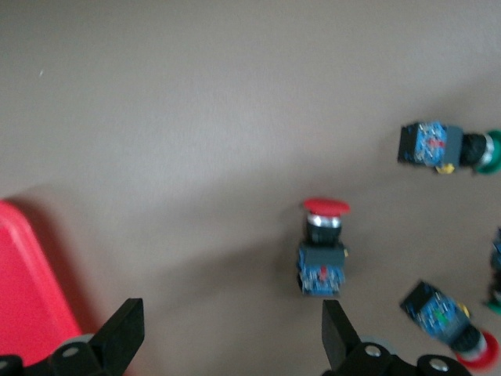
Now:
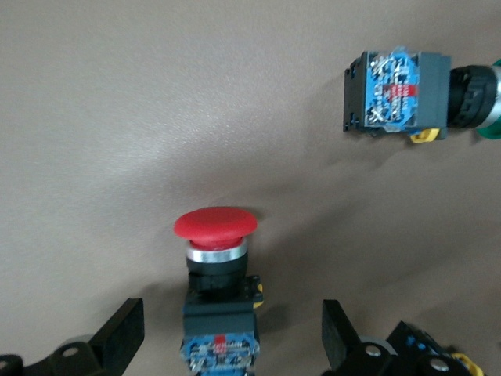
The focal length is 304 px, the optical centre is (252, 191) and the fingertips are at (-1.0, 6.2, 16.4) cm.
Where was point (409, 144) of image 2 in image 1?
[435, 173]
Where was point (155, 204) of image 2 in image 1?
[284, 191]
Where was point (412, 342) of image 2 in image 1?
[428, 291]
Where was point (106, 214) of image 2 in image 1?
[247, 195]
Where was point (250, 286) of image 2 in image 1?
[339, 245]
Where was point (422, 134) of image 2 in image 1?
[444, 168]
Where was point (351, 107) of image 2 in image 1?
[406, 149]
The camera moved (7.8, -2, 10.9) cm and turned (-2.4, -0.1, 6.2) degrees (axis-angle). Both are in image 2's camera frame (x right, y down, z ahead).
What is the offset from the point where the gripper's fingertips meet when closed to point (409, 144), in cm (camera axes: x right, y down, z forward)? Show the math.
Same point in image 1: (435, 173)
Lens distortion: small, but the point shifts too little to triangulate reliably
Estimated depth ≈ 16.3 cm
Right of the camera = (x - centre x) · depth / focal length = (409 - 252) · 16.3 / 304 = 8.4 cm
Down from the camera = (y - centre y) · depth / focal length = (144 - 191) · 16.3 / 304 = -2.5 cm
From the fingertips = (right, down, depth) - fingertips = (8.4, -2.5, 16.3) - (-1.0, 6.2, 16.4) = (9.4, -8.7, -0.1) cm
Between the fingers? no
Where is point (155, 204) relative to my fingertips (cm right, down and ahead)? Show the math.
Same point in image 1: (284, 191)
Lens distortion: small
Without the rotation = (284, 191) rotated by (2.4, 0.1, -6.2) degrees = (284, 175)
Shift in x = 284 - 155 = 129 px
Pixels from centre = 284 - 252 = 32 px
Depth = (focal length · move right - pixels from centre · move ahead) / shift = (304 · 7.8 - 32 · 10.9) / 129 = (2371.2 - 348.8) / 129 = 2022.4 / 129 = 15.7 cm
Right of the camera = (x - centre x) · depth / focal length = (155 - 252) · 15.7 / 304 = -5.0 cm
Down from the camera = (y - centre y) · depth / focal length = (204 - 191) · 15.7 / 304 = 0.7 cm
From the fingertips = (right, down, depth) - fingertips = (-5.0, 0.7, 15.7) - (-1.0, 6.2, 16.4) = (-4.0, -5.5, -0.7) cm
Between the fingers? no
